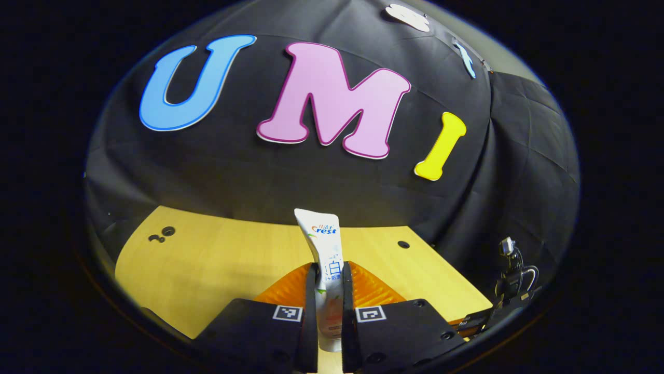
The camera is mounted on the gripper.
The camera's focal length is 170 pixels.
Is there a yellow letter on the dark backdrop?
Yes, there is.
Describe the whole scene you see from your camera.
Your gripper is holding a white tube above a light wooden table. Behind the table is a dark cloth backdrop with large colorful letters on it, including a blue U, a pink M and a yellow I. Some dark equipment with cables sits off to the right.
Could you estimate how far the flat toothpaste tube located at (325, 254) is from the camera? No need to be exact.
13 centimeters
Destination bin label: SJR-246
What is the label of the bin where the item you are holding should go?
The item should go in the bin labeled SJR-246.
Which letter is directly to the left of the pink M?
The blue letter U is directly to the left of the pink M.
how far away is pixel (301, 159) from the camera in this shot
No need to be exact.
41 centimeters
